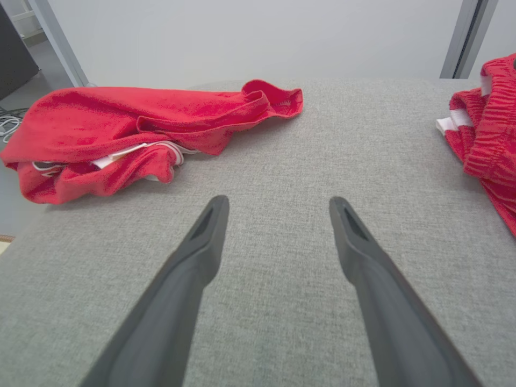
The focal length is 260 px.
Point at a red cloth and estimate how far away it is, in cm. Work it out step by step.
Location: (85, 122)
Opposite edges: (0, 157), (302, 104)
Size in pixels = √((302 − 0)² + (157 − 104)²) = 307 px
Physical size ≈ 27.5 cm
Distance = focal length × physical size / size in pixels = 260 × 27.5 / 307 = 23.3 cm
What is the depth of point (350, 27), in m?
0.564
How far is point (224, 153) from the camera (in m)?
0.242
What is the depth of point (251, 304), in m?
0.145
